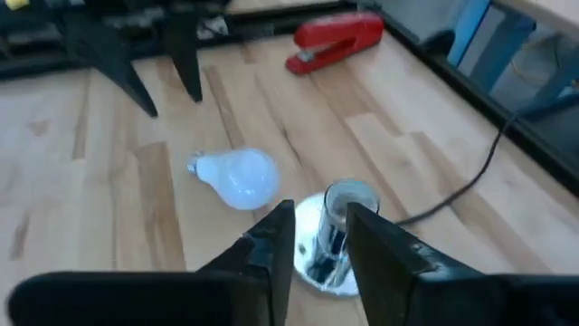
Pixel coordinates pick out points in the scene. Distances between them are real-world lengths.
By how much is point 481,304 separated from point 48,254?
332 mm

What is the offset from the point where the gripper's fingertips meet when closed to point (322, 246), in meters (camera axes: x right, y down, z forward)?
(0.015, 0.054, 0.147)

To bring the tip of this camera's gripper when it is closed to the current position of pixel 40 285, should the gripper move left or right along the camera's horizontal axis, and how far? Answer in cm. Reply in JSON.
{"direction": "left", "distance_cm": 4.0}

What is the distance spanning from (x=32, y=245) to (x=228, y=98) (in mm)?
260

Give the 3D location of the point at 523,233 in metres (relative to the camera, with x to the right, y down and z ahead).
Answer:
(0.225, 0.068, 0.285)

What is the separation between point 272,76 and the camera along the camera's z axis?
43.5cm

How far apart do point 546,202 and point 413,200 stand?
0.471 ft

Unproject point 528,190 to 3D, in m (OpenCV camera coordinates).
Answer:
(0.258, 0.030, 0.319)

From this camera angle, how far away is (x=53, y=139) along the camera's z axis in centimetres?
34.2

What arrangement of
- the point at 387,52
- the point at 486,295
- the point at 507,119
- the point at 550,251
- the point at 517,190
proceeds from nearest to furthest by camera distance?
1. the point at 486,295
2. the point at 550,251
3. the point at 517,190
4. the point at 507,119
5. the point at 387,52

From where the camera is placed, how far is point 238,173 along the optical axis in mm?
265

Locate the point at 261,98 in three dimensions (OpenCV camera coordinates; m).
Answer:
(-0.043, -0.089, 0.403)

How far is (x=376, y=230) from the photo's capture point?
79 mm

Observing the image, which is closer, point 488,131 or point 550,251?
point 550,251

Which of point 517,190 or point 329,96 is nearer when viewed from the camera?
point 517,190

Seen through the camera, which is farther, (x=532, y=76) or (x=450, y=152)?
(x=532, y=76)

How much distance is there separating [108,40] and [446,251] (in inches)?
13.24

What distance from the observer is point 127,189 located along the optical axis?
303mm

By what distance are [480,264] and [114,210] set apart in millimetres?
350

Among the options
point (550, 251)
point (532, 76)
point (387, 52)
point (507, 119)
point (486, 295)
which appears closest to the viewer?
point (486, 295)

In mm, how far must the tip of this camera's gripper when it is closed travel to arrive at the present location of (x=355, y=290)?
167

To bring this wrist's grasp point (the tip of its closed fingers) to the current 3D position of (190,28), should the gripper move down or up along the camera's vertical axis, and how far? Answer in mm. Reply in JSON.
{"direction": "up", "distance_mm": 139}

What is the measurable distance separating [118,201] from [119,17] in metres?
0.171

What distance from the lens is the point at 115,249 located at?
263mm

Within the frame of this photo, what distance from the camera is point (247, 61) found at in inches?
18.03

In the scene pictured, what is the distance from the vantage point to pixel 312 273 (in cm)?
25.1

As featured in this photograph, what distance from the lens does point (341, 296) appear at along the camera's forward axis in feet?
0.800
